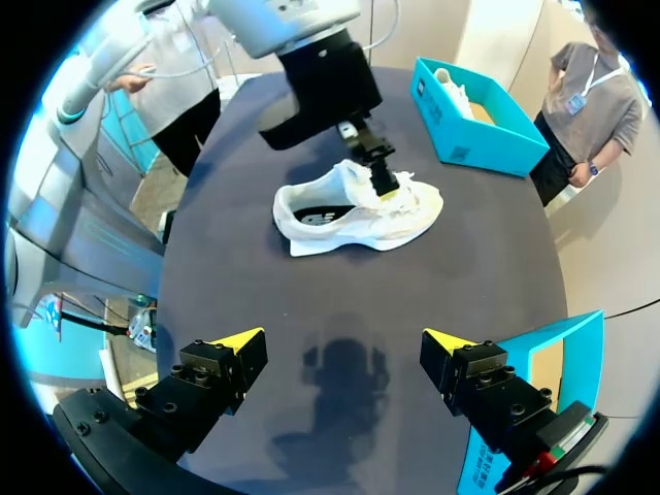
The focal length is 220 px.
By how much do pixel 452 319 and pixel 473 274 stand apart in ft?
0.316

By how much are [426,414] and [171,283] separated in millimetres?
556

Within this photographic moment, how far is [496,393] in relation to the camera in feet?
0.158

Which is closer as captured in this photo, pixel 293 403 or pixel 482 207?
pixel 293 403

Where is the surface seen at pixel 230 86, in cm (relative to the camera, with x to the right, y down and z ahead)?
(-106.7, -157.3, 137.0)

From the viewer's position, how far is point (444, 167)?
0.440 m

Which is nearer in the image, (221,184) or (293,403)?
(293,403)

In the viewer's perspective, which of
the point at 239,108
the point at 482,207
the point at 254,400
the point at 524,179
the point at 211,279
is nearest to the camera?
the point at 254,400

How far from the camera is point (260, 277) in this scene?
0.360m

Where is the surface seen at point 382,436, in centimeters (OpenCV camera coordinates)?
(6.4, 30.7, 26.5)

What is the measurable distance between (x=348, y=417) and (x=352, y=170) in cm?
38.2

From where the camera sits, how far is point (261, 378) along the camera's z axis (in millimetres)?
301

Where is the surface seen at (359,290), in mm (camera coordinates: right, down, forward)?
(25, 60, 352)

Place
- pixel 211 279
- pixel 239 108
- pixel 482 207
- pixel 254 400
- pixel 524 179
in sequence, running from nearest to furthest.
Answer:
pixel 254 400 < pixel 211 279 < pixel 482 207 < pixel 524 179 < pixel 239 108

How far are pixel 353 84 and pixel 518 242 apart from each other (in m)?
0.471

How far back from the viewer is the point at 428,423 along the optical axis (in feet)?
0.882

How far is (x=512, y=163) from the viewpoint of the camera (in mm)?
401

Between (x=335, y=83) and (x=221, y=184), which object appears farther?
(x=221, y=184)

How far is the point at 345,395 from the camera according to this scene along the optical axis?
294mm

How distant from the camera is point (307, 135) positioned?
16.5 centimetres

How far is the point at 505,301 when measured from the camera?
0.336 m

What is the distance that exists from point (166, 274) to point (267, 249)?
260mm

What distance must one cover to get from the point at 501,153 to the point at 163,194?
2275 millimetres
